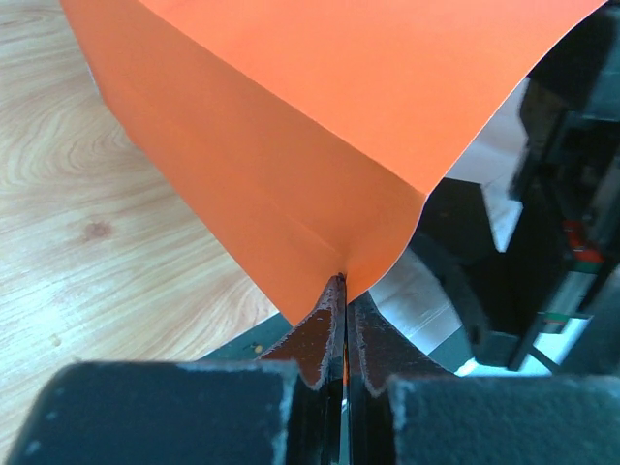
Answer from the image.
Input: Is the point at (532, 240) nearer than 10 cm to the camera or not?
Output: no
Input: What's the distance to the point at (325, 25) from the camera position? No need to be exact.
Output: 11 cm
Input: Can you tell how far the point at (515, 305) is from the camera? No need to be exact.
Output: 15 cm
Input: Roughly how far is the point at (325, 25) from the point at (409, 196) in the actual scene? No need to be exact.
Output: 5 cm
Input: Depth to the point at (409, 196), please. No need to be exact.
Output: 9 cm
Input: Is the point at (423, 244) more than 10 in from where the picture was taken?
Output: no
